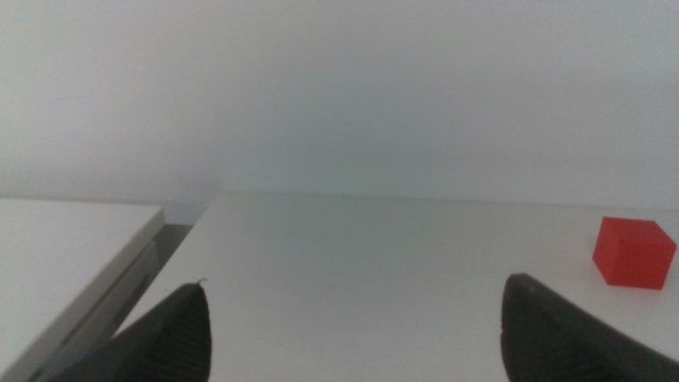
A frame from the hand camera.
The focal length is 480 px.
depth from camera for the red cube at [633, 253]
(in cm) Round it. Around 47 cm.
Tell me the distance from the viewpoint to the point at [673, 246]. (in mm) The point at [673, 246] sits about 464 mm away.
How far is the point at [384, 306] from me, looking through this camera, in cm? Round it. Depth: 45 cm.
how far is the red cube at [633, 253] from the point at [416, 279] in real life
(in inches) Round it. Close to 8 in.
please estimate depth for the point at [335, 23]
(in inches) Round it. Around 23 in.
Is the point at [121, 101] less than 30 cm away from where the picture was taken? nope
